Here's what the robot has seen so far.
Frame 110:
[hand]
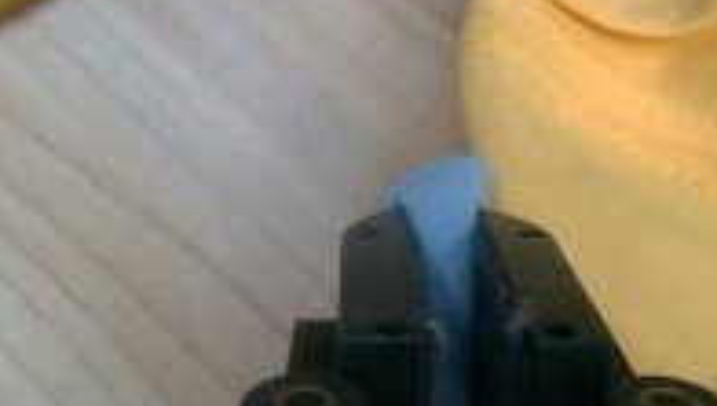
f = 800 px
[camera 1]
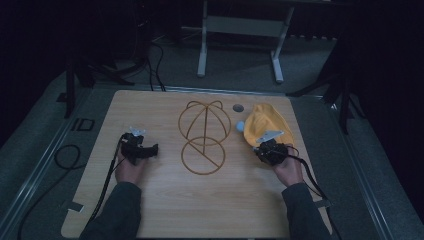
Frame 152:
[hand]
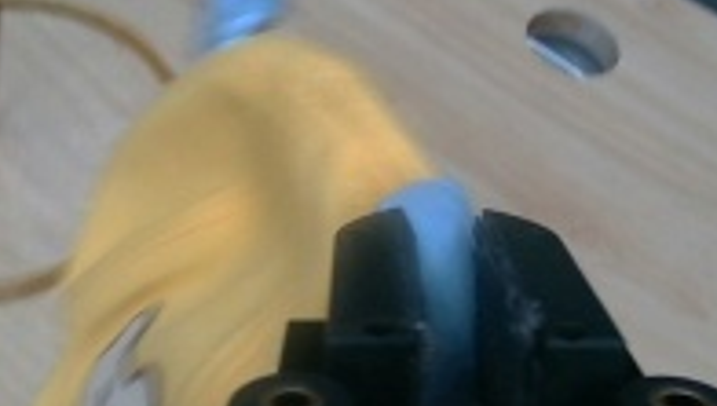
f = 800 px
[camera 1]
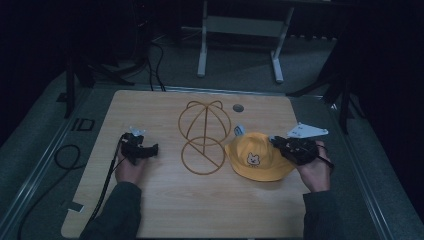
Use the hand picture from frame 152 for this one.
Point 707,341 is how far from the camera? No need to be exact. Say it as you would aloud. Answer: Thirty-two centimetres
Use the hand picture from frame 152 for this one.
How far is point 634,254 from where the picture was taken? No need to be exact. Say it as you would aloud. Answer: Thirty-four centimetres
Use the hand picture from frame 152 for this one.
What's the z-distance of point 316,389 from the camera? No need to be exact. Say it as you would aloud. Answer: Seven centimetres
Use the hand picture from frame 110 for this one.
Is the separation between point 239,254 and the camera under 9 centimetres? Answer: No
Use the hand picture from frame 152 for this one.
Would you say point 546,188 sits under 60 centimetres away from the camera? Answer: Yes
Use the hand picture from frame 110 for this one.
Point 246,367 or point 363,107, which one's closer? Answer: Point 246,367
